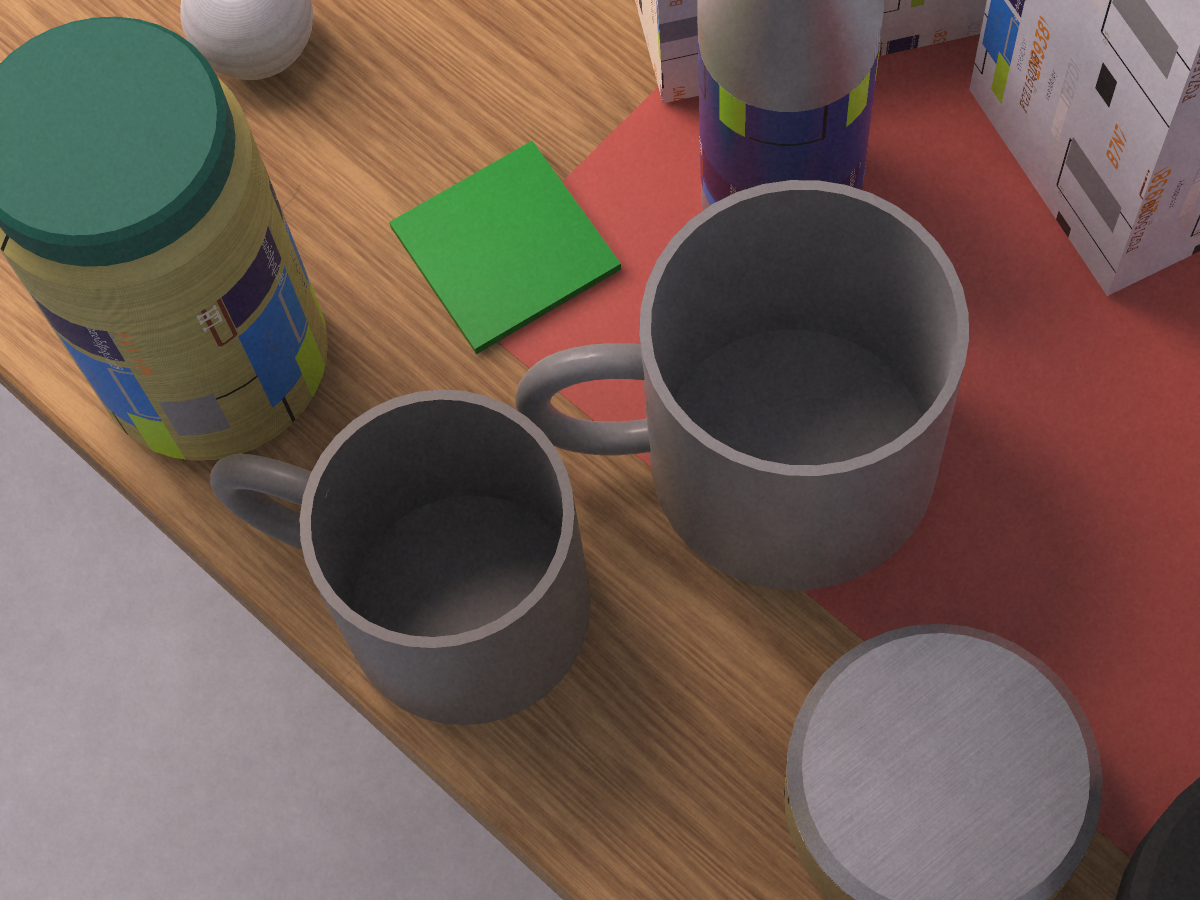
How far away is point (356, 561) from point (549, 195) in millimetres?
138

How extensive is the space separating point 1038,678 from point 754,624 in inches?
3.49

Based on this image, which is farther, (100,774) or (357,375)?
(100,774)

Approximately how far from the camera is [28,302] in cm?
68.6

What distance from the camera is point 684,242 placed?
0.580 meters

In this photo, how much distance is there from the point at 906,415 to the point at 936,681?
9.8 centimetres

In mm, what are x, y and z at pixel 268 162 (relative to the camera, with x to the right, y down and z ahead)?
(-109, -94, 702)

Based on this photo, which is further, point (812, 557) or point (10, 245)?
point (812, 557)

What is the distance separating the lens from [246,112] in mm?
709

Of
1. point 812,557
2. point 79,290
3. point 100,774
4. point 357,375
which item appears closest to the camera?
point 79,290

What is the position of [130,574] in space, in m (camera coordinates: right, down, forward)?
(-0.319, 0.085, 1.455)

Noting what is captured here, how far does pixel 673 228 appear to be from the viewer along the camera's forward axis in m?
0.684

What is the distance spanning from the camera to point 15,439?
4.914 ft

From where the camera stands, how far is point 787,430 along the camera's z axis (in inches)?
25.61

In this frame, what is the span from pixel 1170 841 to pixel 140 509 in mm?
329

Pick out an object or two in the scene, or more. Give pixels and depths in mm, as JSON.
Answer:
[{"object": "mug", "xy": [784, 377], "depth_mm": 657}]

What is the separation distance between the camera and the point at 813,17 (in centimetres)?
56.4

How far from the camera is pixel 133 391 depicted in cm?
61.0
